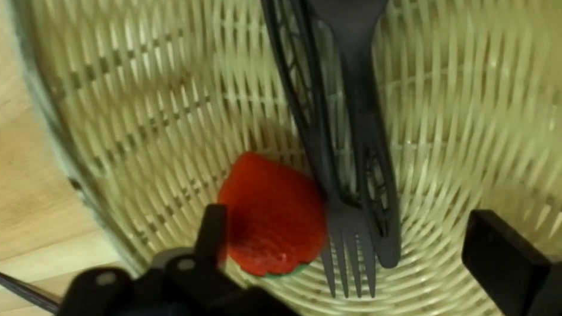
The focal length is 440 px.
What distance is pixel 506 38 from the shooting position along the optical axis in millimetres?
140

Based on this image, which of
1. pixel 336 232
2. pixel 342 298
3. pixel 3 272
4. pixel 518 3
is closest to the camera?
pixel 518 3

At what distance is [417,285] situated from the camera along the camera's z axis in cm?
19.9

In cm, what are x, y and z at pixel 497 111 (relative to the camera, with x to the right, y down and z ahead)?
(7.5, -1.6, 15.5)

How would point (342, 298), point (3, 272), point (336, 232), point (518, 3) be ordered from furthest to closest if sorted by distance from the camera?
point (3, 272) → point (342, 298) → point (336, 232) → point (518, 3)

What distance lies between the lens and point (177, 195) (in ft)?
0.588

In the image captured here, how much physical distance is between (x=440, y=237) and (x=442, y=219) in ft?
0.033

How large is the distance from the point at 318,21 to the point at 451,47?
0.044 metres

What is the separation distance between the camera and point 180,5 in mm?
151

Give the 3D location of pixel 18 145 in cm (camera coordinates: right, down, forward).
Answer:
(-13.2, -0.6, 21.6)

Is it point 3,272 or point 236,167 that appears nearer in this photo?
point 236,167

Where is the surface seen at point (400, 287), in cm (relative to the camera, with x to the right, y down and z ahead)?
(5.5, 6.1, 20.2)

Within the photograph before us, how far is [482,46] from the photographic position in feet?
0.469

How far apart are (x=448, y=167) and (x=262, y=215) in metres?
0.076

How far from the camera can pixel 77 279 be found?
0.102m

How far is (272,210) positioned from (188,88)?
57 mm

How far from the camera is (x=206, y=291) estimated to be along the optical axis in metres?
0.100

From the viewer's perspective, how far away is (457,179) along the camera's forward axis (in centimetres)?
17.6

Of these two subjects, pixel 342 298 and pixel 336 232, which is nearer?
pixel 336 232

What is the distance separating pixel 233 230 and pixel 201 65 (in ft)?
0.208

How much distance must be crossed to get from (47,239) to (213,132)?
0.529ft

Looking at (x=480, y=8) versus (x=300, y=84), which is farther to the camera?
(x=300, y=84)

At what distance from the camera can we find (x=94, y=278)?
100 millimetres
